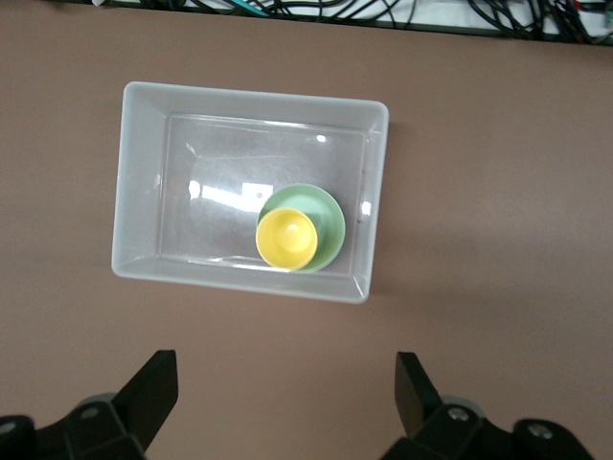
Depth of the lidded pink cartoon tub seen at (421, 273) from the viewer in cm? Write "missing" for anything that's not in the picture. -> missing
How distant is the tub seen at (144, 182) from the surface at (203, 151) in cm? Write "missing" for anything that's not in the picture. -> Approximately 9.4 cm
